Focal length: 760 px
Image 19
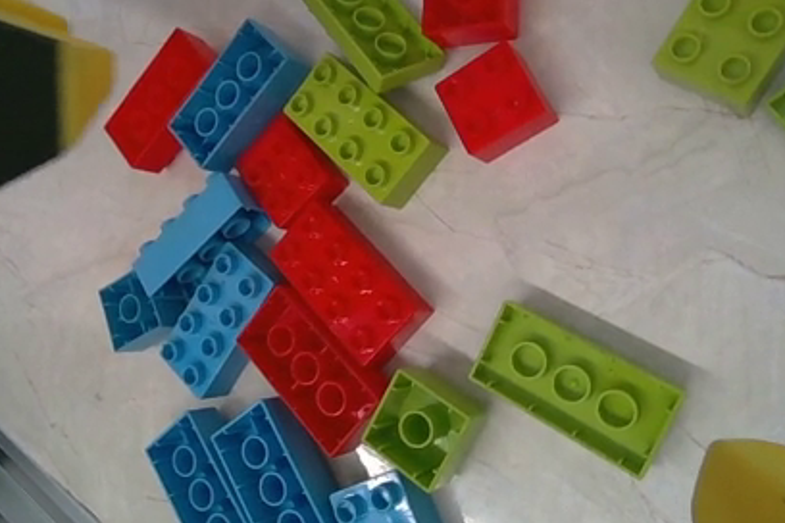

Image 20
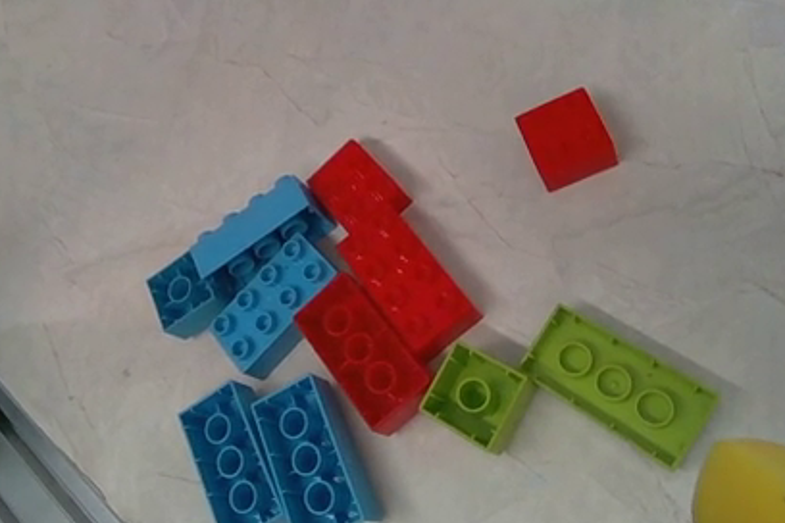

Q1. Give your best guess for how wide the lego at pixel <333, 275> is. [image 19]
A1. approximately 0.036 metres

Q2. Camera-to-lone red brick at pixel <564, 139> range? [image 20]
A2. approximately 0.314 metres

